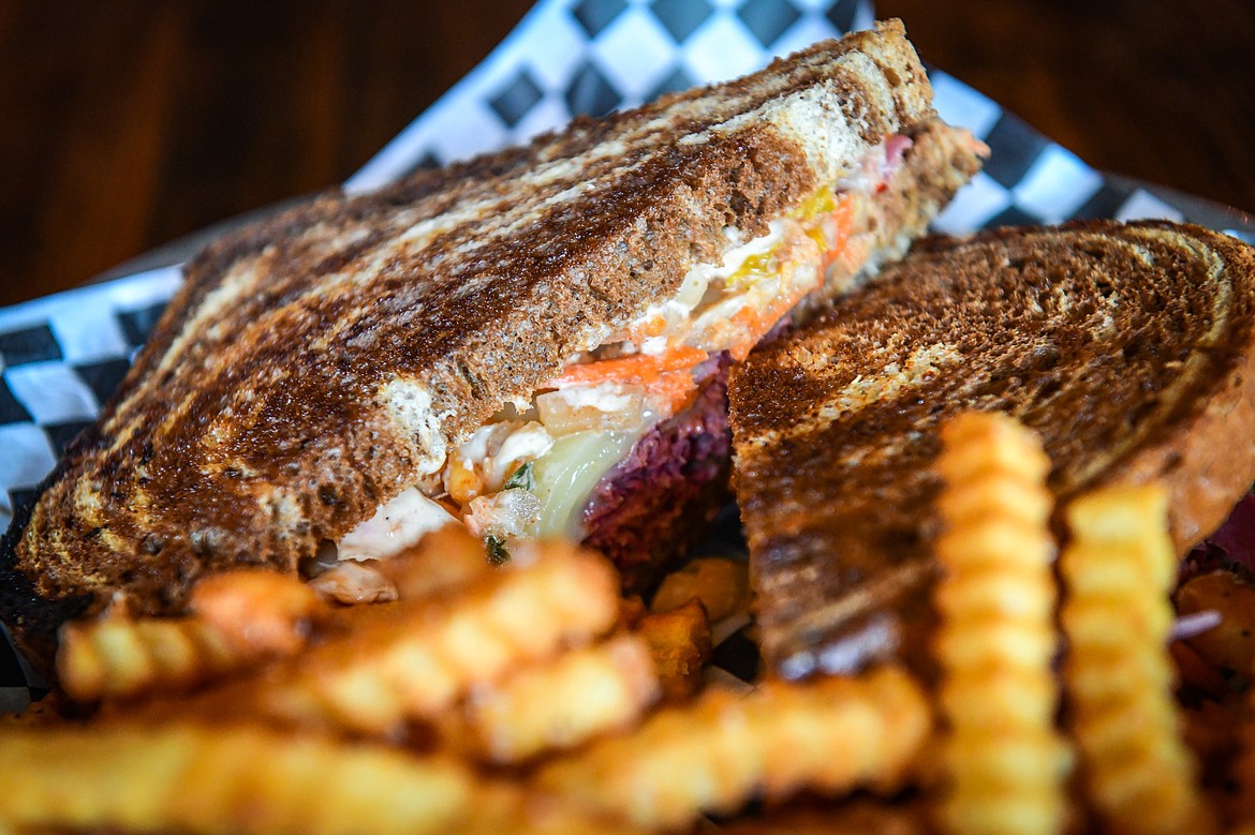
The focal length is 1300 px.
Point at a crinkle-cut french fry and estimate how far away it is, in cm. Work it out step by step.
Pixel: (751, 748)
Edges: (540, 786), (928, 715)
Span in pixels = sqrt((928 - 540)^2 + (786 - 715)^2) = 394 px
Actual span: about 4.4 cm
Depth = focal length * actual span / span in pixels = 1300 * 4.4 / 394 = 14.5 cm
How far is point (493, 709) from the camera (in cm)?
15.0
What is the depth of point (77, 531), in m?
0.217
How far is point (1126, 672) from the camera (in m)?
0.147
